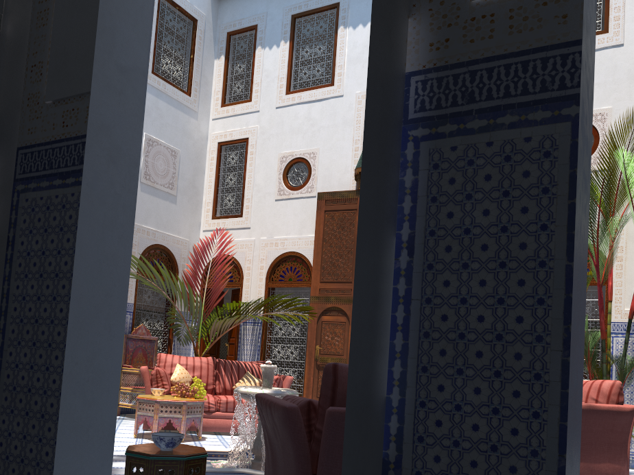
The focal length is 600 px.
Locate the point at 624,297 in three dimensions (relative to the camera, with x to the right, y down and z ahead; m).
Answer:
(2.58, 0.50, 4.99)

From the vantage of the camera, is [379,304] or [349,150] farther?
[349,150]

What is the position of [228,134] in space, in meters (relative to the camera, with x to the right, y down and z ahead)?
(-1.07, -1.24, 7.62)

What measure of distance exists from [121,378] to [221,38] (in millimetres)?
4428

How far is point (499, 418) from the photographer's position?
2.95 ft

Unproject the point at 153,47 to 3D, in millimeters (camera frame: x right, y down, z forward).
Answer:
(-1813, -2080, 7083)

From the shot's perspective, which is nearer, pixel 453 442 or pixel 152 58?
pixel 453 442

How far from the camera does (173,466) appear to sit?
1991 millimetres

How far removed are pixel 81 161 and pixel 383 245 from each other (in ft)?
2.91

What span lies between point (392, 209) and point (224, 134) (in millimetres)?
6830

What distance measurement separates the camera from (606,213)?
4.28 metres

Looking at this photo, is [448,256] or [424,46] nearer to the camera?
[448,256]

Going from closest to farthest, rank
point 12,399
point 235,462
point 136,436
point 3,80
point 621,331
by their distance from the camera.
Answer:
point 12,399
point 3,80
point 235,462
point 136,436
point 621,331

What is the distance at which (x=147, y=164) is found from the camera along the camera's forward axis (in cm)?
686

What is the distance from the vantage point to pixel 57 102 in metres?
1.63

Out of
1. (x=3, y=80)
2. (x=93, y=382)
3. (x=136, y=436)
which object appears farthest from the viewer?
(x=136, y=436)

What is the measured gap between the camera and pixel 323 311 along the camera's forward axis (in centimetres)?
631

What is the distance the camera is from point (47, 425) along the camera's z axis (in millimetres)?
1416

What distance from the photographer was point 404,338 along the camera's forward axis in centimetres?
101

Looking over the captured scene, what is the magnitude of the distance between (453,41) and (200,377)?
4.93 metres

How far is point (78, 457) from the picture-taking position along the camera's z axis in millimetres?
1213

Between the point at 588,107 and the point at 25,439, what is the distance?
142 cm

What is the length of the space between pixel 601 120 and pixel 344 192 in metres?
2.52
